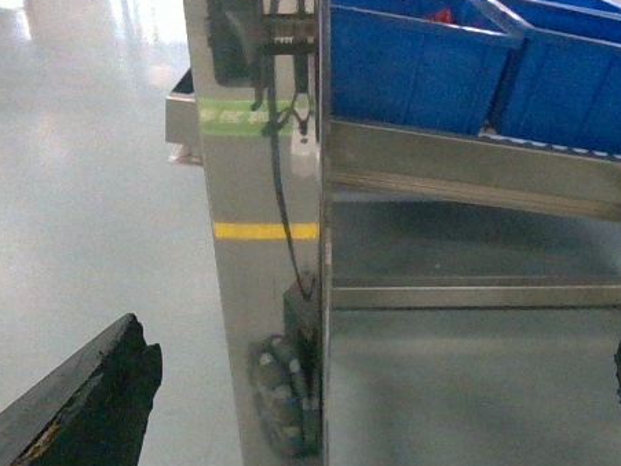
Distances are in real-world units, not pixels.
measured distance the spot at pixel column 470, row 13 to the spot at pixel column 495, row 201 = 0.38 m.
the spot at pixel column 595, row 122 to the spot at pixel column 357, row 178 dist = 0.39 m.
the spot at pixel column 178, row 104 camera range = 0.77 m.
the spot at pixel column 357, row 178 or the spot at pixel column 470, row 13 nearer camera = The spot at pixel column 357, row 178.
